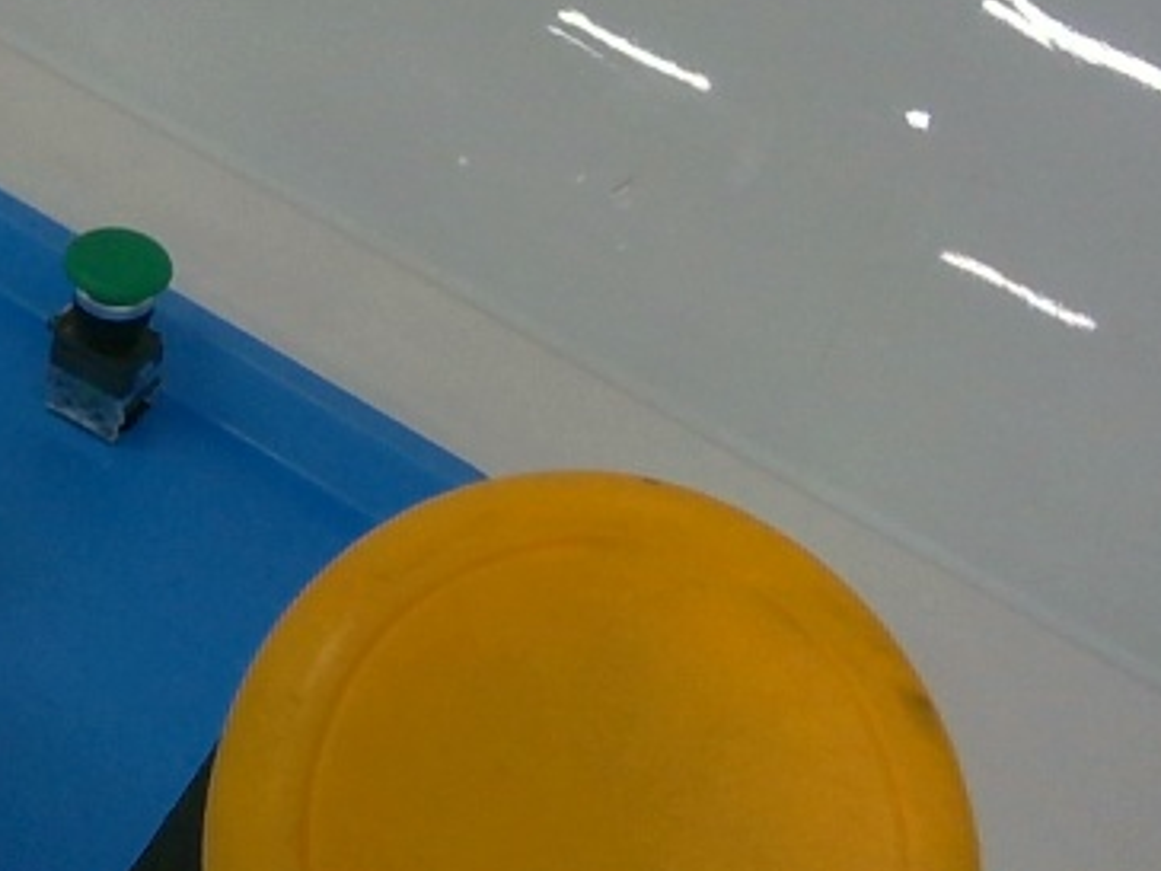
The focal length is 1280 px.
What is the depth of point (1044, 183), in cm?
52.9
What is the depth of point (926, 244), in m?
0.550
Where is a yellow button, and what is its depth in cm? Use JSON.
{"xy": [598, 811], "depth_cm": 6.4}
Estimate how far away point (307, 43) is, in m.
0.625
